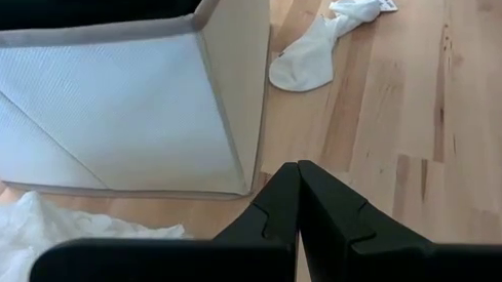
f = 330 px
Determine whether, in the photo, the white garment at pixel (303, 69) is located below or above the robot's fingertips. In the photo, the white garment at pixel (303, 69) is above the robot's fingertips.
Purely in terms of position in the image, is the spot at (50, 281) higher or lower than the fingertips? The spot at (50, 281) is lower in the image.
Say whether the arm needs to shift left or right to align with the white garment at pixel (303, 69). Right, that's it.
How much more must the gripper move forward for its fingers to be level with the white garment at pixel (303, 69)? Still 0.343 m.
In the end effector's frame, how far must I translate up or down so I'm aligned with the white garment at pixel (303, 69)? Go 0.033 m down.
